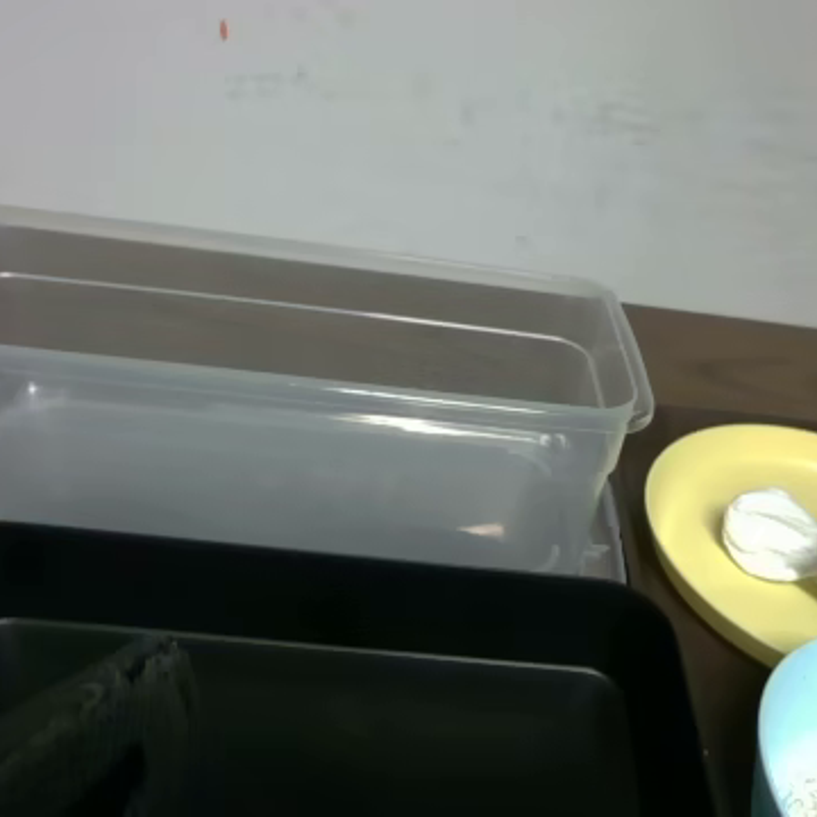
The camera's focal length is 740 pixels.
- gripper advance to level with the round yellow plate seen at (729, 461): 11.5 inches.
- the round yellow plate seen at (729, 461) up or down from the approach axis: Down.
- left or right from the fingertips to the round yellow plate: Right.
